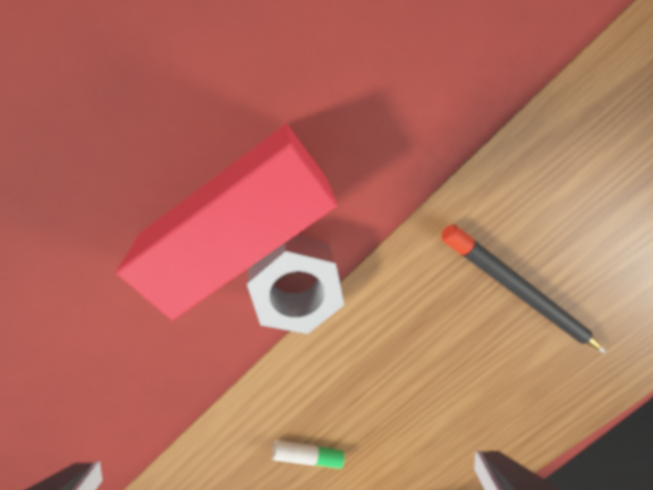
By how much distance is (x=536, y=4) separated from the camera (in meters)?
0.164

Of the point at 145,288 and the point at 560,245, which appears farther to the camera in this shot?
the point at 560,245

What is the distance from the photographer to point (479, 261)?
0.202 metres

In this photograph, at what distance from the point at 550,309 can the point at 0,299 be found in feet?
0.875

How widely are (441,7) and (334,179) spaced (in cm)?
7.7

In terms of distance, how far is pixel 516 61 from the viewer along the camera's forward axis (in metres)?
0.173

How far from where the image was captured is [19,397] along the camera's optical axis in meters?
0.215

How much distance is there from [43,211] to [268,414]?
154mm

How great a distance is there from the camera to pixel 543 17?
16.7cm

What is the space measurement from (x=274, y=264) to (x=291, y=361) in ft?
0.243

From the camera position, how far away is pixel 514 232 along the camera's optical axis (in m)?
0.209

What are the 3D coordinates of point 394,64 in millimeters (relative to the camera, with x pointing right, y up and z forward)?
(27, 72, 167)

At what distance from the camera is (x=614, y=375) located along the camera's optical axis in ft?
0.881

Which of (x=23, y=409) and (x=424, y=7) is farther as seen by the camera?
(x=23, y=409)

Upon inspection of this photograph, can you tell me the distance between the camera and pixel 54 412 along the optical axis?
22.2 centimetres

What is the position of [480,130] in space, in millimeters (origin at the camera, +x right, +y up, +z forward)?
(68, 50, 184)
